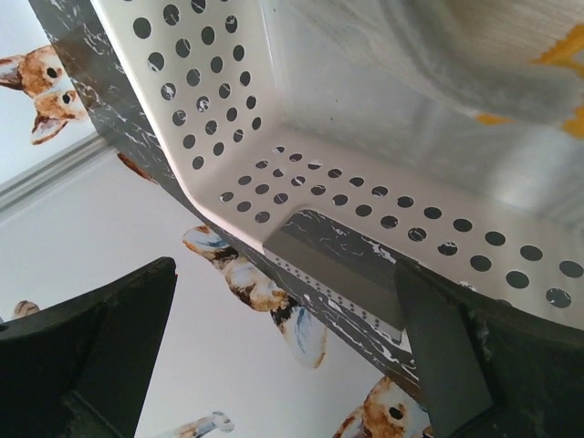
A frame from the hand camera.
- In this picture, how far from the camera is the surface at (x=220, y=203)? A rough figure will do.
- Around 21 centimetres
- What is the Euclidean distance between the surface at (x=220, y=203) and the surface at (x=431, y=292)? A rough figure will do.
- Around 13 centimetres
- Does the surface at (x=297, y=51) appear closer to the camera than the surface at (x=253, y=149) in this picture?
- Yes
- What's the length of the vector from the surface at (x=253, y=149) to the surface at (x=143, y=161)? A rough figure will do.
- Around 37 centimetres
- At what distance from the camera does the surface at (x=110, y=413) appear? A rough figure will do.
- Around 10 centimetres
